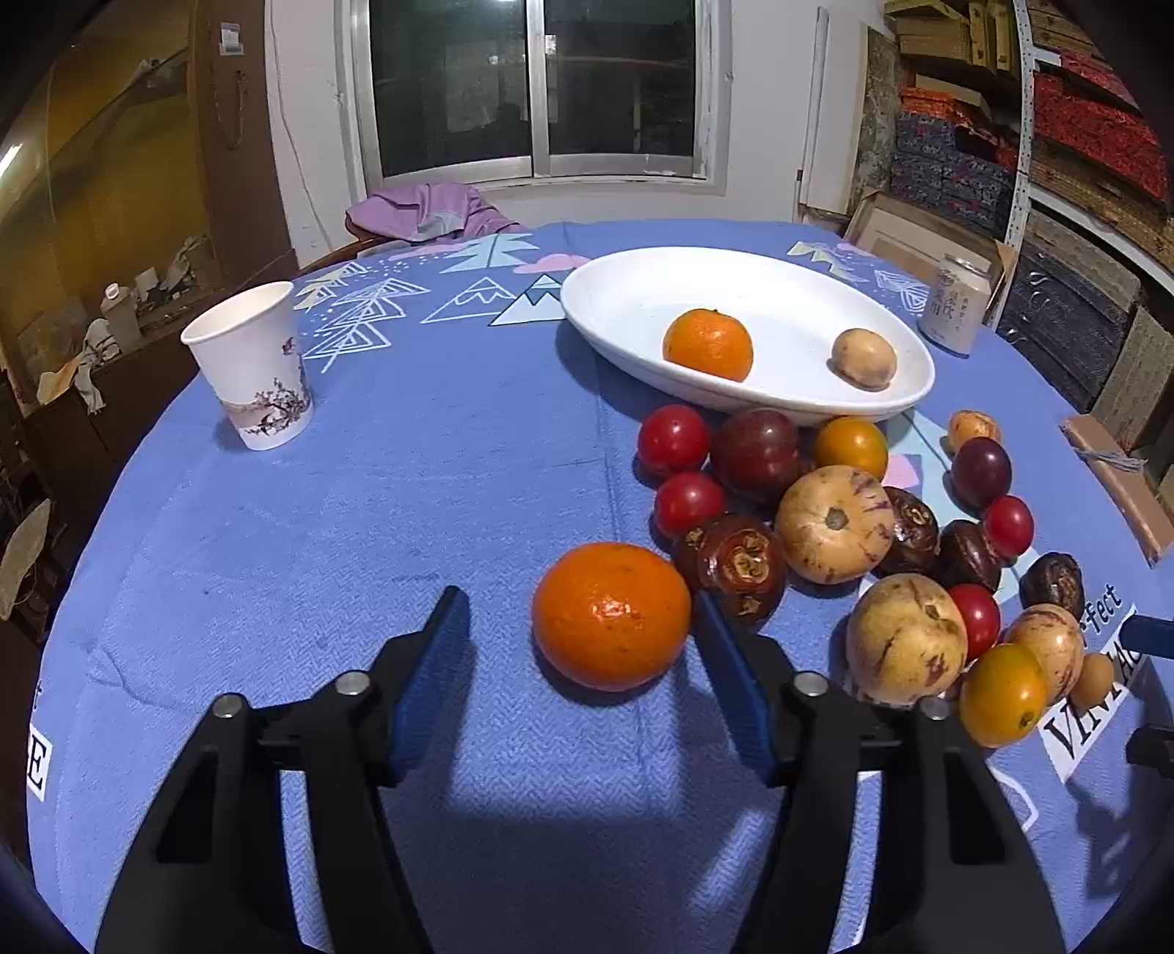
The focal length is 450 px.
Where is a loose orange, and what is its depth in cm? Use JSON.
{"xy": [611, 616], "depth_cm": 11.1}
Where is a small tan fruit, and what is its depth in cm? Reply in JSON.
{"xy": [864, 357], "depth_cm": 22.7}
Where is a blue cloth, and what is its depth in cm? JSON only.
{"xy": [410, 477], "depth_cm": 20.1}
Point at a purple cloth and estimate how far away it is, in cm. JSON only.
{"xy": [426, 208], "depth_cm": 88.5}
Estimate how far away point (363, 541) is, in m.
0.173
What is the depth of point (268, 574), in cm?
15.8
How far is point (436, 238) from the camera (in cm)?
91.6
